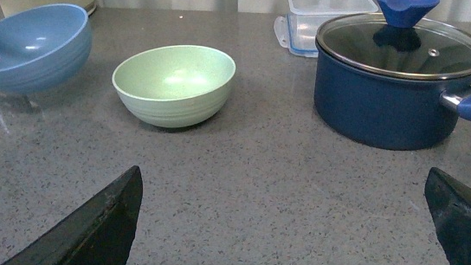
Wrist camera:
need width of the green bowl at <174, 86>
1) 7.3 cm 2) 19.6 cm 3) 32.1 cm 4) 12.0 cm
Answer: 4
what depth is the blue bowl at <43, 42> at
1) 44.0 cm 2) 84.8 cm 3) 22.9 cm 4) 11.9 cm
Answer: 1
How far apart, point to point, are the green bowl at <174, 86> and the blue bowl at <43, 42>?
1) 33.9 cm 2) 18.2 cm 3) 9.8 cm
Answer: 2
